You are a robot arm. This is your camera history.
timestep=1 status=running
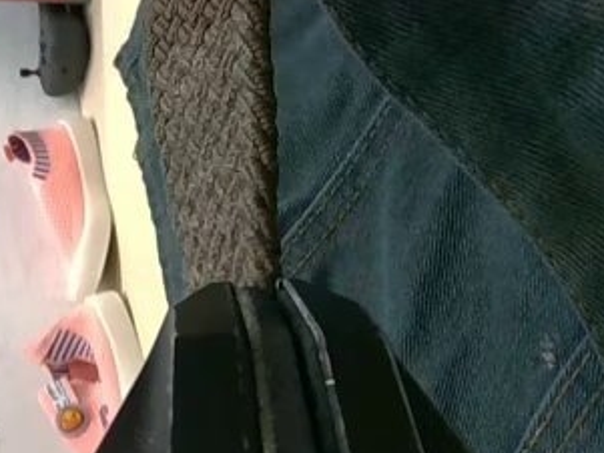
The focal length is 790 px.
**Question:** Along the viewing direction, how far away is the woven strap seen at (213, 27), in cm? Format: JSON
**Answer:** {"value_cm": 12.3}

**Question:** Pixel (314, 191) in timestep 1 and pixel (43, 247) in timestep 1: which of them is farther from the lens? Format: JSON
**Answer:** {"value": "pixel (43, 247) in timestep 1"}

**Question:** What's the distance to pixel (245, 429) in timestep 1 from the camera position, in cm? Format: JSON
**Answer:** {"value_cm": 6.4}

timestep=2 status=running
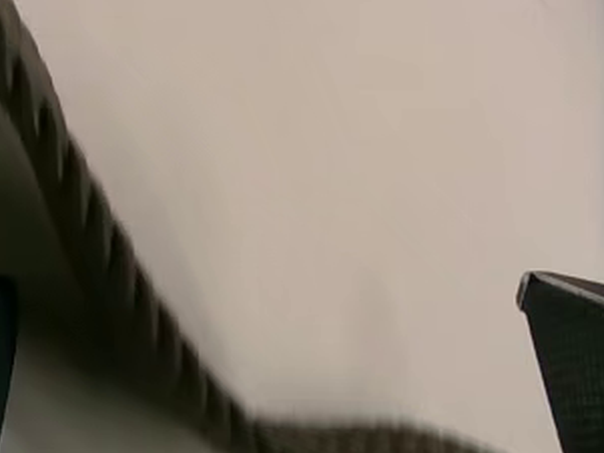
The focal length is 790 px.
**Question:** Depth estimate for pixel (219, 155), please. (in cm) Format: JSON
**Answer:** {"value_cm": 12.5}

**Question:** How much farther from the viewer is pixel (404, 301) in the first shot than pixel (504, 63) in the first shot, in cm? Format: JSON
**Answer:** {"value_cm": 6.5}

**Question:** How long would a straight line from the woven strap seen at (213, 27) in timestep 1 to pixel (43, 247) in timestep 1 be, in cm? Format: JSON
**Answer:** {"value_cm": 58.1}

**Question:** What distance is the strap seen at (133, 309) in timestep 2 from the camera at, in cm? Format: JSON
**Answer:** {"value_cm": 9.3}

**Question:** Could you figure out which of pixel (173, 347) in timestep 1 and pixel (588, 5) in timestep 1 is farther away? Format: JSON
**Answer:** {"value": "pixel (588, 5) in timestep 1"}

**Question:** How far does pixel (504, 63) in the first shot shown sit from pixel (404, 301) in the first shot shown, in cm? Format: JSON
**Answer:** {"value_cm": 8.0}

